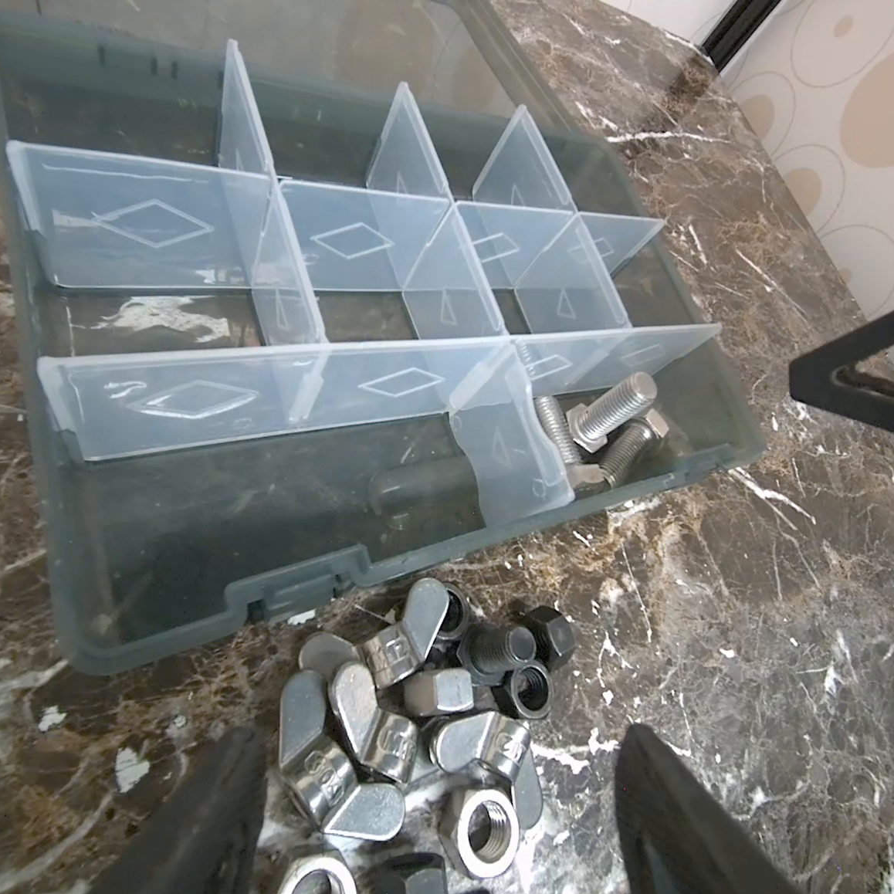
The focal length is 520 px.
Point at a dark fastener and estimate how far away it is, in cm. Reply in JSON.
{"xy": [409, 889], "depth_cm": 14.9}
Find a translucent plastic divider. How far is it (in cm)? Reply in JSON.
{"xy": [523, 175], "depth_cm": 27.1}
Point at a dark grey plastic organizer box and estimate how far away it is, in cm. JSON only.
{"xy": [193, 229], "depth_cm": 18.4}
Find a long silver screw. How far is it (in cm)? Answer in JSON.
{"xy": [625, 400], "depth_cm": 23.6}
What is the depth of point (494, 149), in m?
0.281
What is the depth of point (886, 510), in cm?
39.4
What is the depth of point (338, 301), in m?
0.241
